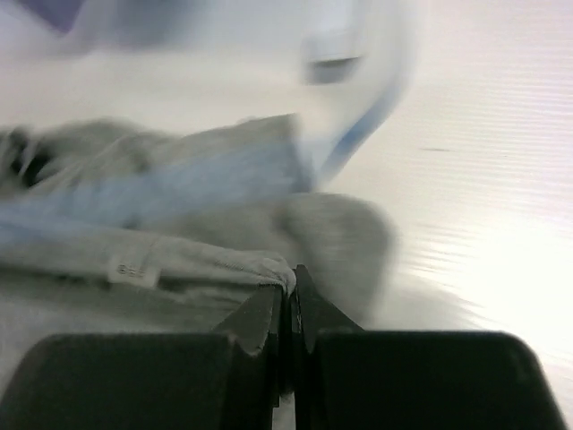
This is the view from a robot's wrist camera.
> which one is more distant the point at <165, 49> or the point at <266, 322>
point at <165, 49>
> Estimate, in the real 3D scene, the distance from the point at <165, 49> to the blurred blue bar @ <367, 125>. Report lengths in cm. Just the number.
19.5
> what is the distance from camera to the blurred blue bar @ <367, 125> minus the distance to the point at <46, 400>
Report lengths in cm. Just the number.
18.5
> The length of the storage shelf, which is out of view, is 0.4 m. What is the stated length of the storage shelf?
0.4 m
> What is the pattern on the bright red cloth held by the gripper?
The cloth is grey, not bright red.
> Under 20 cm from the camera, the point at <276, 286>?
yes
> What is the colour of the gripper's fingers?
Black
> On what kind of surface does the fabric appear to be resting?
The fabric appears to be resting on a pale, smooth surface.
